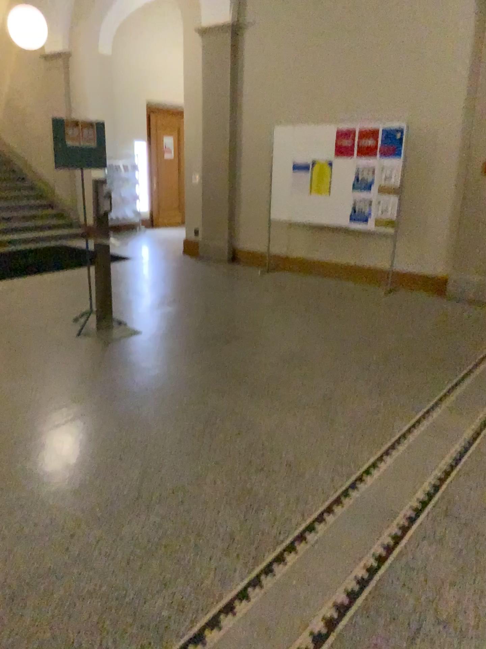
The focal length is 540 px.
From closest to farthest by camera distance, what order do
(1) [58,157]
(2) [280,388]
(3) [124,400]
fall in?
1. (3) [124,400]
2. (2) [280,388]
3. (1) [58,157]

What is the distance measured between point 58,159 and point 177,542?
3499 mm

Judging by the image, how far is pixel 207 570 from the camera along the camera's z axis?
6.95 ft

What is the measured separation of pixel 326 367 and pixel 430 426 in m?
1.11

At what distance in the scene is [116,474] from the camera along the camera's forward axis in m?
2.75

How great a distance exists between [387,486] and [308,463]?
0.42 m

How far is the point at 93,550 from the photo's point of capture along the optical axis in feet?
7.24

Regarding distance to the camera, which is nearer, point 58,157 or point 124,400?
point 124,400

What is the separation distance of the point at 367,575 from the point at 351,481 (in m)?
0.67

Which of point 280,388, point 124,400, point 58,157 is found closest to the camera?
point 124,400

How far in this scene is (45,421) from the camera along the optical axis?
3.29m

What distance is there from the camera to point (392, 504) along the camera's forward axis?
2580mm

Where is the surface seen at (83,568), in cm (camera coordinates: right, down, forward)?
(-62, 98, 211)

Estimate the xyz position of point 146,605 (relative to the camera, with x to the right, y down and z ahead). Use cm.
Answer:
(-34, 103, 194)

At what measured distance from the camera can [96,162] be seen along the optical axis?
4699mm

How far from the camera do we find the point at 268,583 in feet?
6.76

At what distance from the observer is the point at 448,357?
181 inches

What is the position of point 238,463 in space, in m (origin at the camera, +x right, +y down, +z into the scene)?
(-0.02, 0.78, 2.89)

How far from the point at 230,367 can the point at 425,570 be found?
2338 mm

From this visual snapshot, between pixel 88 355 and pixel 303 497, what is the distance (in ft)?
8.01

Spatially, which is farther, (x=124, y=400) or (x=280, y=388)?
(x=280, y=388)

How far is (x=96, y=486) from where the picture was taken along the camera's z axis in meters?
2.64
